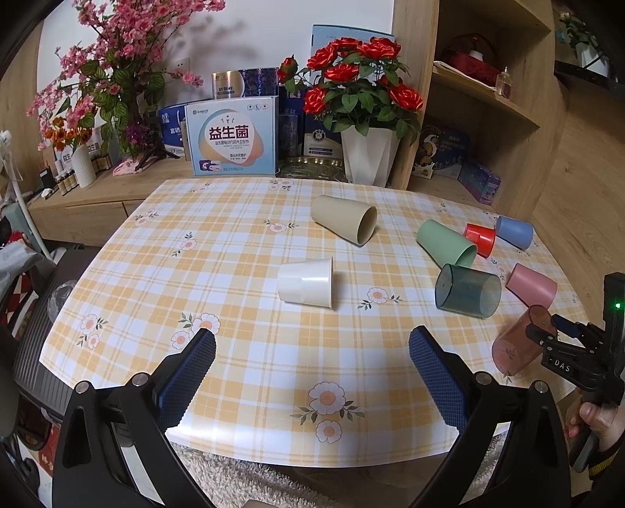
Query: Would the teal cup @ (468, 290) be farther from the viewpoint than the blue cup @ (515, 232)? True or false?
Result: false
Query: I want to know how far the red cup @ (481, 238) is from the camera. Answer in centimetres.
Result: 39.9 centimetres
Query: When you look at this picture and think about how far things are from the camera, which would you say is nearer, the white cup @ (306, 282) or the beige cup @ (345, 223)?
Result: the white cup
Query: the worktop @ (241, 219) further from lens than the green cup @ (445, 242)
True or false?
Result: true
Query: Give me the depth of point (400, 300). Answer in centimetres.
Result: 33.2 centimetres
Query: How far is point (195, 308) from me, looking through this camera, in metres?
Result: 0.296 metres
